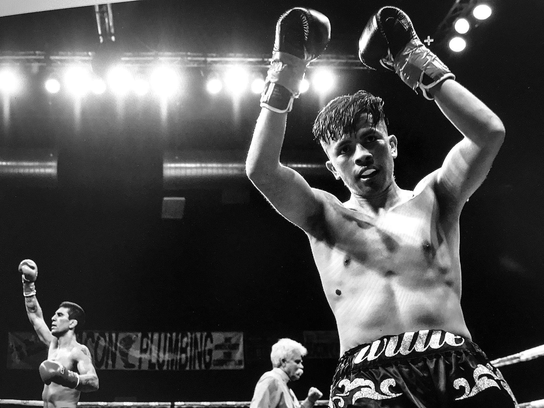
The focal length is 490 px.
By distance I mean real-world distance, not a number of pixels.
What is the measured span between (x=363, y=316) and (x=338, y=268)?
0.13 m

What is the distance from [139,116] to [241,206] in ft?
4.83

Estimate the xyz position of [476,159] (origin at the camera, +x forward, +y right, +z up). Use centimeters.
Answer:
(112, 47, 10)

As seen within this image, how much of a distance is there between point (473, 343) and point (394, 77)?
3062 millimetres

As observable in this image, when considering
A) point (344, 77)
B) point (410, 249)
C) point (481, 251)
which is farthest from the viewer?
point (481, 251)

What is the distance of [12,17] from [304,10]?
2395 mm

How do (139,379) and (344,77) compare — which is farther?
(139,379)

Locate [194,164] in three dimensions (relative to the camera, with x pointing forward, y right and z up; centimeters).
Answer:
(479, -75, 38)

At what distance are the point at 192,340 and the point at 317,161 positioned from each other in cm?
223

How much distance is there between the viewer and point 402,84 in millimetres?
3775

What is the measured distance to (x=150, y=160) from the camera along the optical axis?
16.0 feet

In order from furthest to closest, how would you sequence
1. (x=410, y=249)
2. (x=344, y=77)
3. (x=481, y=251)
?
(x=481, y=251) > (x=344, y=77) > (x=410, y=249)

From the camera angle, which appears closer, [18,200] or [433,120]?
[433,120]

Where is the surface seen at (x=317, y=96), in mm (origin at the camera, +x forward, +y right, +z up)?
(4066, 376, 886)

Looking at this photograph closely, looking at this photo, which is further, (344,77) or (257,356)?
(257,356)

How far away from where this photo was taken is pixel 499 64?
319cm

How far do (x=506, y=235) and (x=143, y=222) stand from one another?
11.7 ft

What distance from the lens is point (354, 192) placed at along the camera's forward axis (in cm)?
127

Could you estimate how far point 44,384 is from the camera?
427 cm

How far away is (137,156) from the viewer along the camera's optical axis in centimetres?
488

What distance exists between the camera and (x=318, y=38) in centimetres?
116

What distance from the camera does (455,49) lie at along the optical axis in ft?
10.6

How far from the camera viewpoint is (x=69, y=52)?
12.0ft
